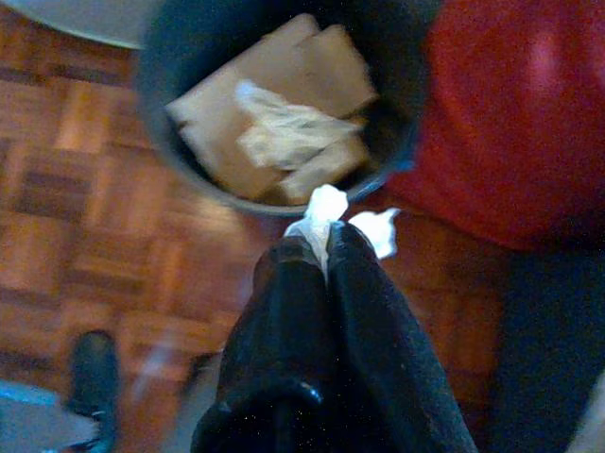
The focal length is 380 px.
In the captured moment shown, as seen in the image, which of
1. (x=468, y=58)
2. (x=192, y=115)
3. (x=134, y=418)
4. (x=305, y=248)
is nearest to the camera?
(x=305, y=248)

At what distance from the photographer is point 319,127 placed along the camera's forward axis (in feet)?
1.656

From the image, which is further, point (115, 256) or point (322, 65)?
point (115, 256)

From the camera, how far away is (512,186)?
458mm

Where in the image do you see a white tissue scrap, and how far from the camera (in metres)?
[324,209], 0.102 metres

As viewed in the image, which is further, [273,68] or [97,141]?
[97,141]

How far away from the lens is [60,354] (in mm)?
621

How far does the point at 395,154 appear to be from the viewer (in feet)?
1.282

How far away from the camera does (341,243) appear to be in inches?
3.22

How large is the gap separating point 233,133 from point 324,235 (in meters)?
0.436

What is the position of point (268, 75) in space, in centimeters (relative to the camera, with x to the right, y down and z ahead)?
(-4.4, -19.7, 50.5)

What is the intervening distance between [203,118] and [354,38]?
211 millimetres

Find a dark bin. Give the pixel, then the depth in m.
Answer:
(274,105), 0.511 m

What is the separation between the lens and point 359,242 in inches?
3.31

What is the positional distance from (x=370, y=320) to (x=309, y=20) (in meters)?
0.488

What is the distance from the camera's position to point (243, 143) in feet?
1.638

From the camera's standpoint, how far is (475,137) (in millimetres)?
420

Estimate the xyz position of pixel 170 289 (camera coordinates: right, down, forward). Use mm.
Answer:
(-216, 107, 631)

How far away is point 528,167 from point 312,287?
1.434 feet
